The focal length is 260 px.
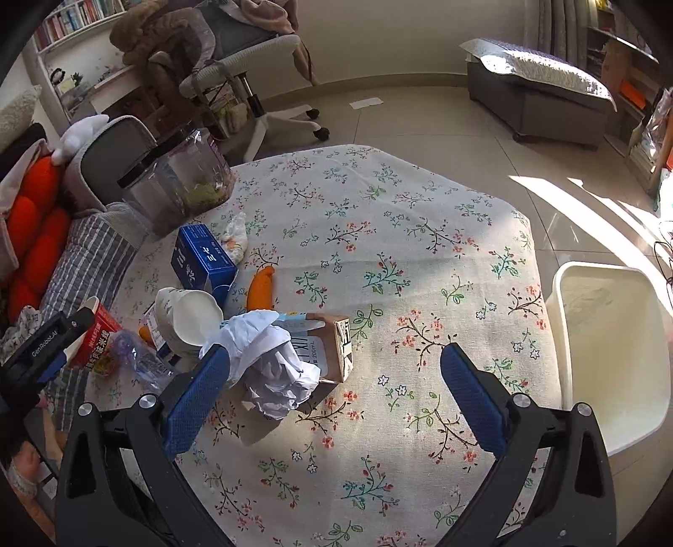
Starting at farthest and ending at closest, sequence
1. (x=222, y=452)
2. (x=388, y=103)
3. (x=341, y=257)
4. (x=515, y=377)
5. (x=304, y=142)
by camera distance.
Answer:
1. (x=388, y=103)
2. (x=304, y=142)
3. (x=341, y=257)
4. (x=222, y=452)
5. (x=515, y=377)

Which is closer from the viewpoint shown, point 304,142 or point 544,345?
point 544,345

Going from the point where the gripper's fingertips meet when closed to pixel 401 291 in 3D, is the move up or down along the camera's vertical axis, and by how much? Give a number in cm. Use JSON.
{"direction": "up", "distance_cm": 2.1}

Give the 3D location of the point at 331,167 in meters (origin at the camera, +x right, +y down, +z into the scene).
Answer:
(-0.009, -0.177, 0.400)

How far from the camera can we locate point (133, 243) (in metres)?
0.424

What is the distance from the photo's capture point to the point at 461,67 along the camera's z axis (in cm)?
108.3

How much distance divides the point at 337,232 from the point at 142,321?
32.9 centimetres

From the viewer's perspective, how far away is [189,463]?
0.191m

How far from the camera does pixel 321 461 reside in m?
0.176

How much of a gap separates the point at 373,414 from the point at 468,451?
87 mm

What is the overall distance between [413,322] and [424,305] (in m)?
0.020

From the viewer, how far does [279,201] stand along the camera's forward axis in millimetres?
380

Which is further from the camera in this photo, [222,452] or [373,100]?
[373,100]

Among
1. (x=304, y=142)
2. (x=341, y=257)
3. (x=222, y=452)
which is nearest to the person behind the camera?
(x=222, y=452)

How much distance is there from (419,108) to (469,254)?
1.150 m

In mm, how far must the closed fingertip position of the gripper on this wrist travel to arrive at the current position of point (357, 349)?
101

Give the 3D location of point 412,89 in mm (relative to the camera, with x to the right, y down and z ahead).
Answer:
(457, -1119, 1222)

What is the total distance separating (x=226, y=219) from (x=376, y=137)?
793mm

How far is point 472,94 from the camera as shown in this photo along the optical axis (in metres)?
0.975

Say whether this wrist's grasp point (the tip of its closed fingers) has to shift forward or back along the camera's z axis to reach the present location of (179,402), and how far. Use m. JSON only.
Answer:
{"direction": "back", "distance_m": 0.064}

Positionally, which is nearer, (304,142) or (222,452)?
(222,452)

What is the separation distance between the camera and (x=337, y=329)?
0.192m

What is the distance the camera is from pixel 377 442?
17.4 centimetres

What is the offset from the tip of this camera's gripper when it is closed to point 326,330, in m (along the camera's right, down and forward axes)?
(-0.009, 0.005, 0.063)

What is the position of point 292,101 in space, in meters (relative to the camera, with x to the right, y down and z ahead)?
(-0.298, -1.188, 1.474)

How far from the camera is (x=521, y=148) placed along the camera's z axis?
726 millimetres

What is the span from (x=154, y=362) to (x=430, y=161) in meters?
0.889
